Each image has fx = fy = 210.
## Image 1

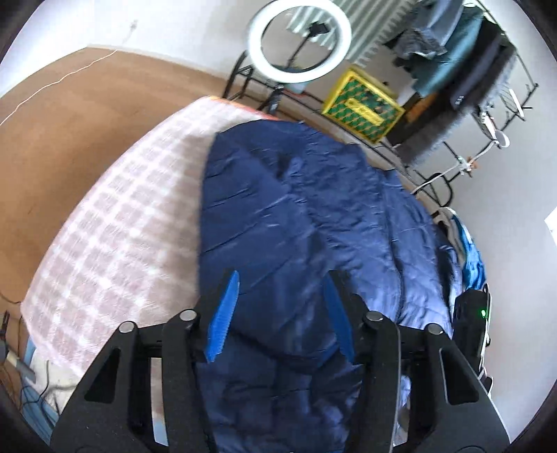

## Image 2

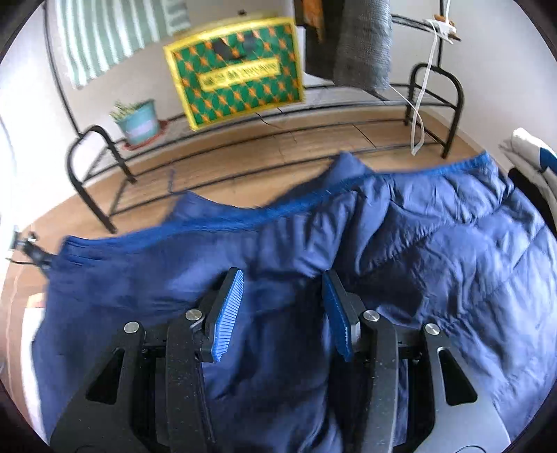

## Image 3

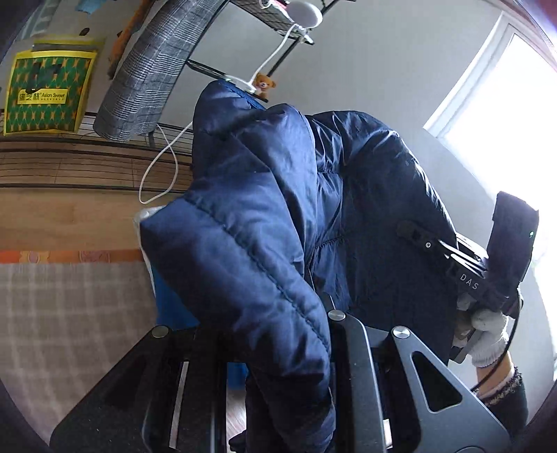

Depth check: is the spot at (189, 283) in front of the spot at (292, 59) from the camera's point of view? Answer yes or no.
Yes.
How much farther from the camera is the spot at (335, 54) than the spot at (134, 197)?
Around 20.5cm.
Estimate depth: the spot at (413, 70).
Around 66.0cm.
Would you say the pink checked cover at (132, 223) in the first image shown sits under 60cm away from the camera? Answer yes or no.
Yes.
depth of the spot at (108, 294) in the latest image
Around 19.3cm.
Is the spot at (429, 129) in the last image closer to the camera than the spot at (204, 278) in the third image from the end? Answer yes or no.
No.
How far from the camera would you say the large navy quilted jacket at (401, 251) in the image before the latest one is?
Around 12.4cm.
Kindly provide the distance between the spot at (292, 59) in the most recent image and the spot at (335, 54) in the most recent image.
Around 30.7cm.
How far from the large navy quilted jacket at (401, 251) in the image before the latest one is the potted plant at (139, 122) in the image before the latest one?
Around 69.8cm.
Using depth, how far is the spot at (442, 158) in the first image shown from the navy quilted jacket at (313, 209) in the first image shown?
Around 156.1cm.
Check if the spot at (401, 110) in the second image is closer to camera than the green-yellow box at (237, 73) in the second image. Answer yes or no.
No.
